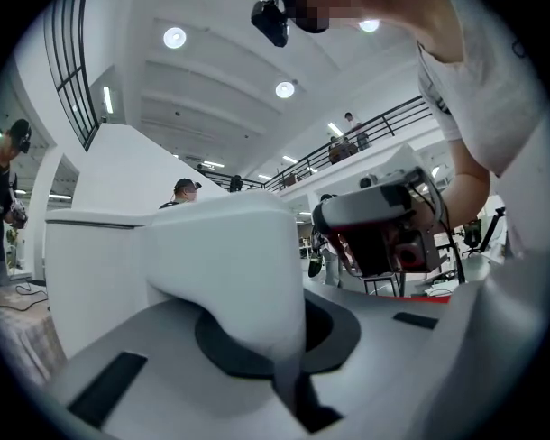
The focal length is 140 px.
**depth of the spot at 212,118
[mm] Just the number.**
4160

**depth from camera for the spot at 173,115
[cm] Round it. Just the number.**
353

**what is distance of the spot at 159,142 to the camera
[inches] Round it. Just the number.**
172

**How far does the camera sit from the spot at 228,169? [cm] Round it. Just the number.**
727

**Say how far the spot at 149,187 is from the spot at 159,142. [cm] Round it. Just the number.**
464

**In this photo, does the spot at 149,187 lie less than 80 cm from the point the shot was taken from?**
no

